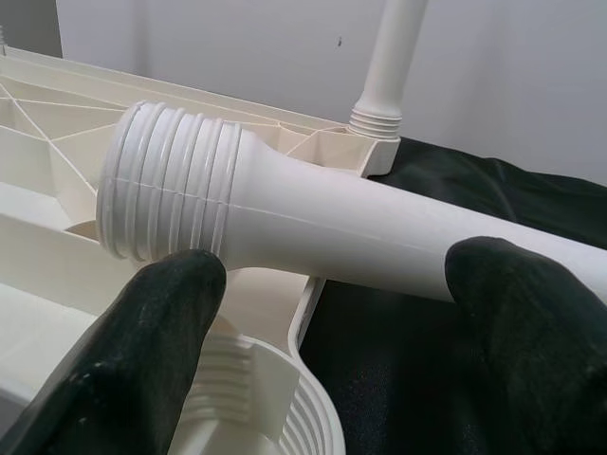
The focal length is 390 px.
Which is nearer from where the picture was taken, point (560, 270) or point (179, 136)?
point (560, 270)

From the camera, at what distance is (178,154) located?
111 mm

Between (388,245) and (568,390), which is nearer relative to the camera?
(568,390)

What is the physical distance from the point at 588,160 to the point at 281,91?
44.4 cm

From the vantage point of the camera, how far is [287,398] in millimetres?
100

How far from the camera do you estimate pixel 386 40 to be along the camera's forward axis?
34.4 cm

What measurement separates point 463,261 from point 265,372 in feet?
0.20

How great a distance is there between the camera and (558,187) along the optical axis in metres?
0.44

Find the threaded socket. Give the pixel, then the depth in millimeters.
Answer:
(275,418), 105 millimeters

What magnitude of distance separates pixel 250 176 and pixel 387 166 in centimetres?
27.6

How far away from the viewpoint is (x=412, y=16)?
337 mm

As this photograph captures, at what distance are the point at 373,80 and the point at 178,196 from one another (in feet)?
0.96

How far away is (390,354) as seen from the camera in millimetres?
157

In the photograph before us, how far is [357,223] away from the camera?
125 millimetres

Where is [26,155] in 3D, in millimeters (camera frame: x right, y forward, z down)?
(-160, 219, -38)

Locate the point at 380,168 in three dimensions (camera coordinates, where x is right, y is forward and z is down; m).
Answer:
(0.072, 0.369, -0.053)

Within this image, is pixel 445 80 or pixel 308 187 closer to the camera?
pixel 308 187

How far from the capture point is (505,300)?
0.248ft
